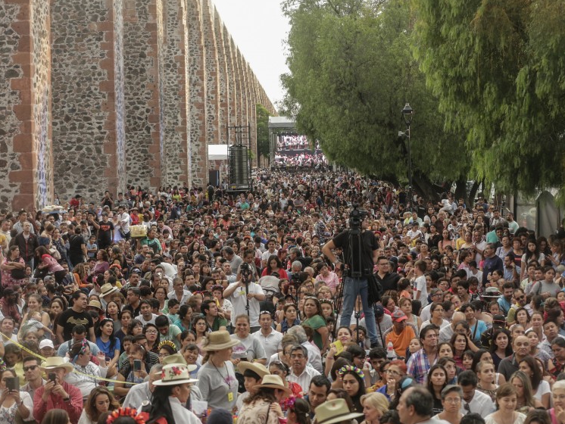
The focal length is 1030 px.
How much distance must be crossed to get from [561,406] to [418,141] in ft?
94.1

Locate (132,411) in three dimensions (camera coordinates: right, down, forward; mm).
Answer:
(-957, 1271, 6574)

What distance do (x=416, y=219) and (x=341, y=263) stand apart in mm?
9926

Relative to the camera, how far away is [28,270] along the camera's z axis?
668 inches

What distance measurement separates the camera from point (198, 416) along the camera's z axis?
27.5ft

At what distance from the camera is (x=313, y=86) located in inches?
1608

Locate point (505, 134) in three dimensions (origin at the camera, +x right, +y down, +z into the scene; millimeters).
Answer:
(4209, -1465, 19460)

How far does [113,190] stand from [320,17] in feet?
58.1

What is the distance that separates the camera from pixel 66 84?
31910 mm

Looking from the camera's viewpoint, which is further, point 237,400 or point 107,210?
point 107,210

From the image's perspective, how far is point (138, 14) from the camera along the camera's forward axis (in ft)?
130

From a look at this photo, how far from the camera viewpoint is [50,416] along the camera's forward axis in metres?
7.98

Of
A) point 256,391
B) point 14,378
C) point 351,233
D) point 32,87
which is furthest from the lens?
point 32,87

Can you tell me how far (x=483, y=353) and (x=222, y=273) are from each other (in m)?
6.79

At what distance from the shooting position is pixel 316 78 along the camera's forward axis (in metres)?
42.0

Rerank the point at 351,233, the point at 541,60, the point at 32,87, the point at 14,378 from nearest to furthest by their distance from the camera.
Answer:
the point at 14,378
the point at 351,233
the point at 541,60
the point at 32,87

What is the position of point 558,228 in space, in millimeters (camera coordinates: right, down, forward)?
(5610, 331, 20961)

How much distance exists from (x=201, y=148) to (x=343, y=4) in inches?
513

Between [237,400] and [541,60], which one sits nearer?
[237,400]

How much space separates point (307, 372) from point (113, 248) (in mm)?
9375

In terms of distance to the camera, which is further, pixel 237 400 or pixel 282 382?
pixel 237 400

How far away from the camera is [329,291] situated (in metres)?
14.2

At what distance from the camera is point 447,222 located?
78.2 ft
